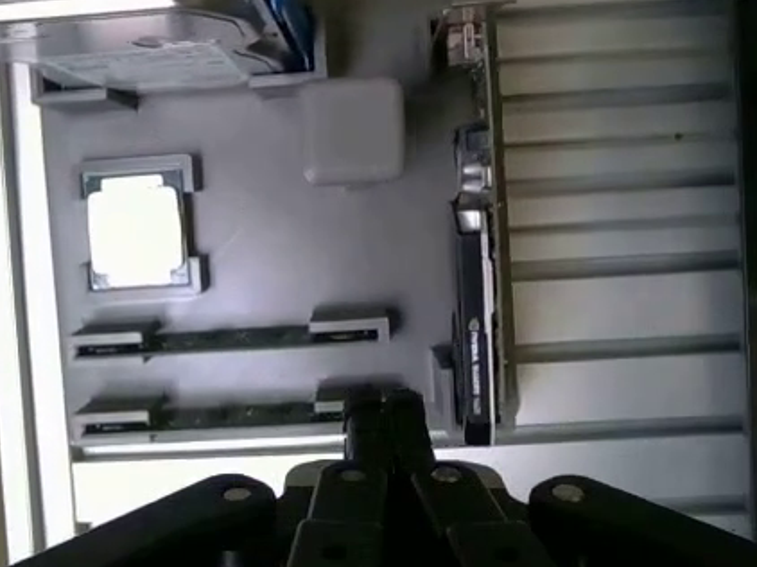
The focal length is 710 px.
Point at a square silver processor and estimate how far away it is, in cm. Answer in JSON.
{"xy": [140, 259], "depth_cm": 31.7}
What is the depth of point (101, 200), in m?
0.32
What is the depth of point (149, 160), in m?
0.32
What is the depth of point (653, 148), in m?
0.33
